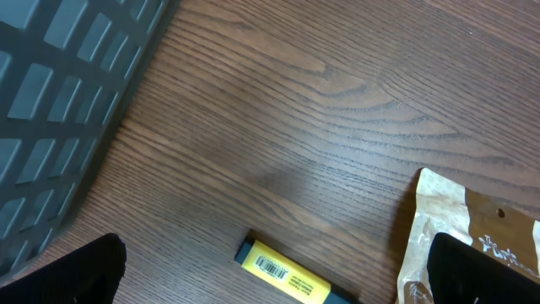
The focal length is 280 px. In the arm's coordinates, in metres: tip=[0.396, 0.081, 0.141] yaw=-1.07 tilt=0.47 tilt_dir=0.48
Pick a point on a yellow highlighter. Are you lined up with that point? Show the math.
Yellow highlighter: at (261, 260)
Spot straight below the gripper: (268, 194)
Offset right in the picture ≈ -0.005 m
Offset up in the picture ≈ -0.053 m
Picture right, in the arm's axes = (cos(yaw), sin(yaw)) = (cos(-1.07), sin(-1.07)) = (0.480, -0.877)
Picture up, in the arm's axes = (-sin(yaw), cos(yaw)) = (0.877, 0.480)
Move = offset right × picture right + offset up × picture up = -0.005 × (0.480, -0.877) + (-0.053) × (0.877, 0.480) = (-0.049, -0.021) m
New position = tip + move = (0.396, 0.081) + (-0.049, -0.021) = (0.347, 0.060) m
Distance to move = √((-0.049)² + (-0.021)²) = 0.053 m
Lined up (within 0.02 m)? 0.053 ≥ 0.02, so no
